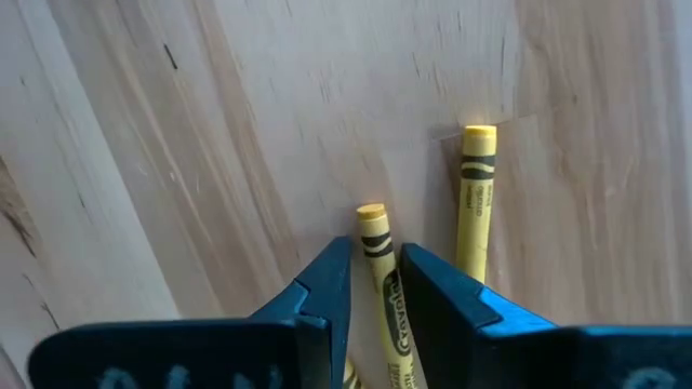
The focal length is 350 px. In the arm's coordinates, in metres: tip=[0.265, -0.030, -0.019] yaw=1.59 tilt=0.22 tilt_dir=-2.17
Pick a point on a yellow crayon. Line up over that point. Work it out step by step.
Yellow crayon: at (381, 277)
Spot straight below the gripper: (385, 254)
Gap right in the image ≈ -0.001 m
Gap up in the image ≈ -0.004 m
Image right, in the arm's axes = (cos(yaw), sin(yaw)) = (cos(1.59), sin(1.59)) = (-0.019, 1.000)
Image up, in the arm's axes = (-sin(yaw), cos(yaw)) = (-1.000, -0.019)
Move = gap right × image right + gap up × image up = -0.001 × (-0.019, 1.000) + (-0.004) × (-1.000, -0.019) = (0.004, -0.001) m
Target = tip + move = (0.265, -0.030) + (0.004, -0.001) = (0.269, -0.031) m
Distance to move = √(0.004² + (-0.001)²) = 0.004 m
Already lined up (within 0.02 m)? 0.004 < 0.02, so yes
